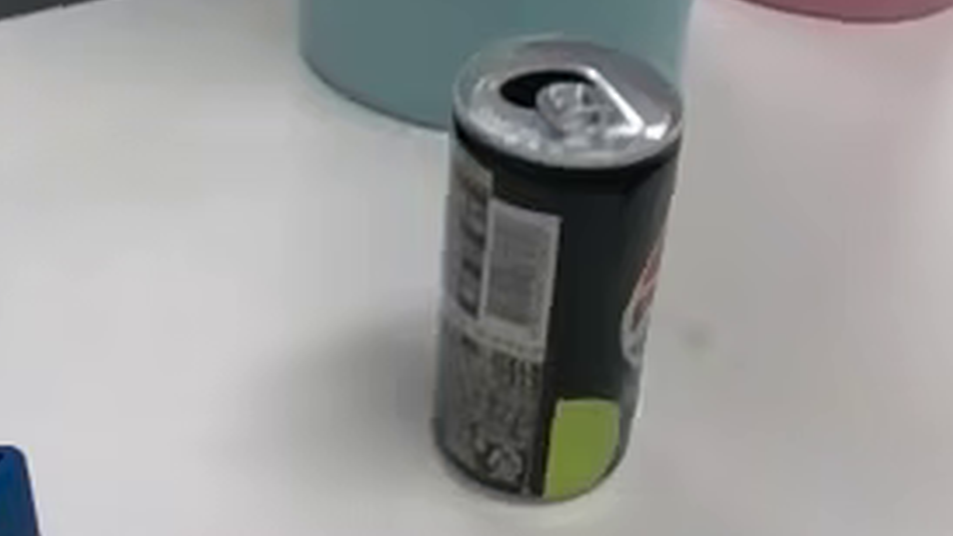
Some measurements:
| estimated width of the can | 2 inches. |
